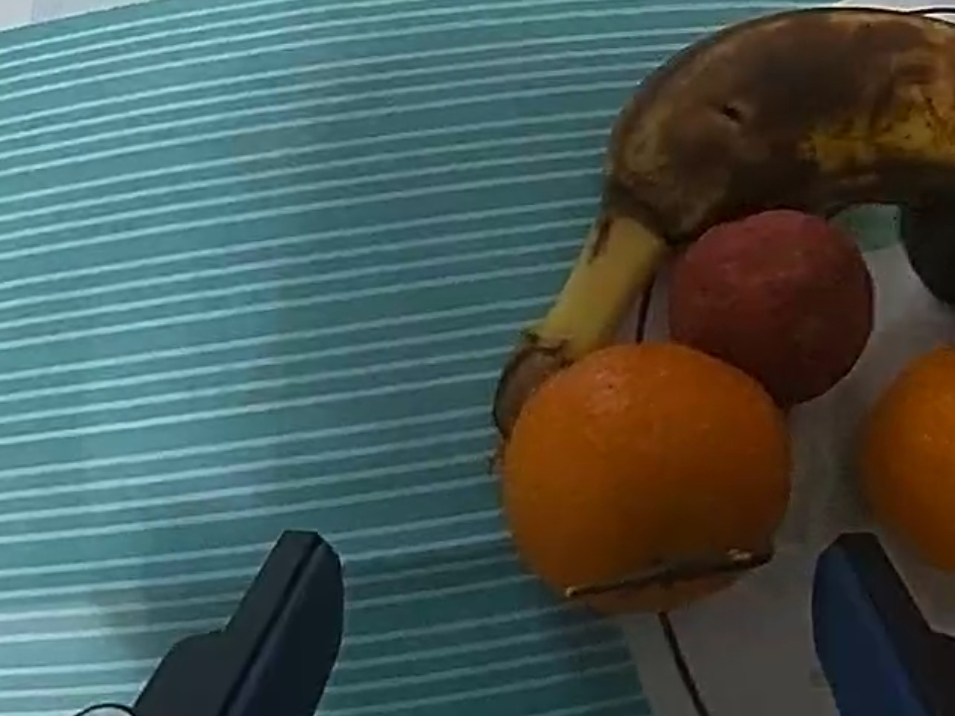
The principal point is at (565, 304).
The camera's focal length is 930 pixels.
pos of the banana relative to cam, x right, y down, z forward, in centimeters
[5.1, -3.4, 14.5]

